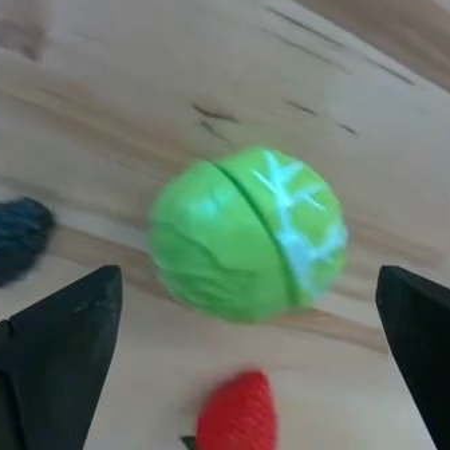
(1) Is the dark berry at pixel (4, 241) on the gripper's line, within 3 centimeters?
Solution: No.
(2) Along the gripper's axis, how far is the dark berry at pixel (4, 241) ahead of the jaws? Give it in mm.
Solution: 10
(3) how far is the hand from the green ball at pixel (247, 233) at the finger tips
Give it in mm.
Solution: 17
